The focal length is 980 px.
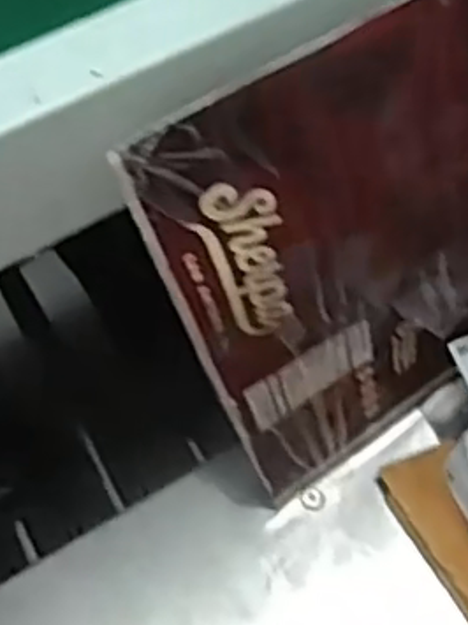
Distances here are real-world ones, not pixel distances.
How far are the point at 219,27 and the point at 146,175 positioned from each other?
0.232 ft

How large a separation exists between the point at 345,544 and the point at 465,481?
89mm

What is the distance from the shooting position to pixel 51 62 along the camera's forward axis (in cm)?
39.9

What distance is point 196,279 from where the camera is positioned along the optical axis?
46.2 centimetres

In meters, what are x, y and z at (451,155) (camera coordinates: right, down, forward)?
(0.112, -0.081, 0.495)

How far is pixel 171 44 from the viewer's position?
40.3cm

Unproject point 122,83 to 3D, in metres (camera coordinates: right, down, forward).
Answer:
(-0.045, -0.093, 0.395)

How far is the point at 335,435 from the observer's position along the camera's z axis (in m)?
0.630

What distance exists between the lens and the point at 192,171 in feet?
1.381

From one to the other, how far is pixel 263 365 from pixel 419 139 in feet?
0.491

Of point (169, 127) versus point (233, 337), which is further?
point (233, 337)

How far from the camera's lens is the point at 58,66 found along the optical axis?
398mm

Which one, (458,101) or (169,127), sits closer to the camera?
(169,127)

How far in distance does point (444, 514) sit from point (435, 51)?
31.1cm

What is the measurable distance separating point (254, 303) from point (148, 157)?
0.117 m

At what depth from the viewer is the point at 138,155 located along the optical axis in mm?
397

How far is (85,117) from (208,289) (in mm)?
109

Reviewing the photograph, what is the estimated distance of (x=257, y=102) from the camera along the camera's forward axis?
1.333ft

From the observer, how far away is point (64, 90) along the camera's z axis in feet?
1.282

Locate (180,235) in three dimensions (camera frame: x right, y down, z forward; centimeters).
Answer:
(-2.4, -3.5, 44.2)
